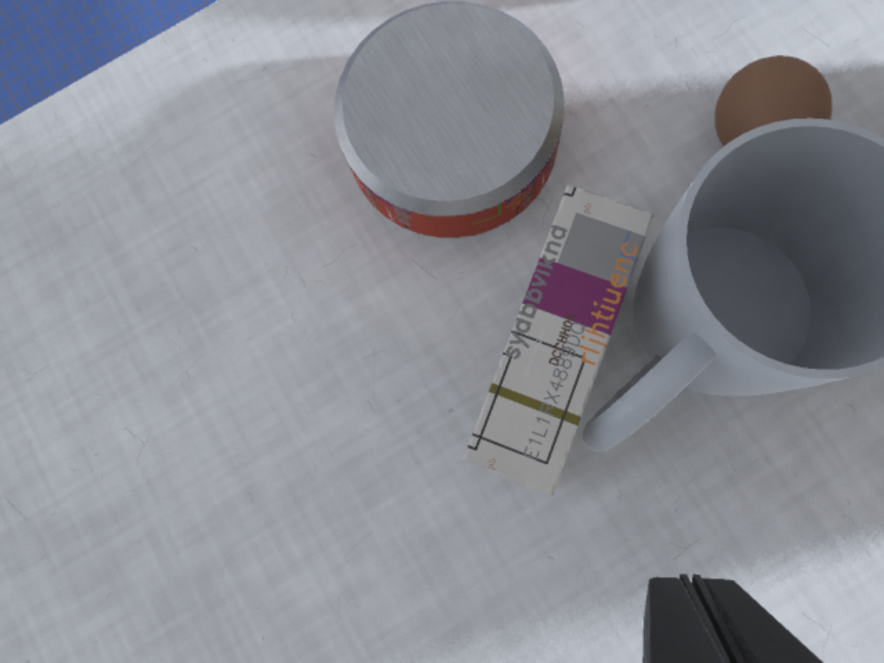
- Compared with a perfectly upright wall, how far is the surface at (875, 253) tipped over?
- 1 degree.
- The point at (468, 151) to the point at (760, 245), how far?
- 12 cm.
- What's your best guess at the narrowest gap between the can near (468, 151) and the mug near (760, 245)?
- 5 cm.
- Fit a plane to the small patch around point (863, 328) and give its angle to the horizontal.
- 89 degrees.
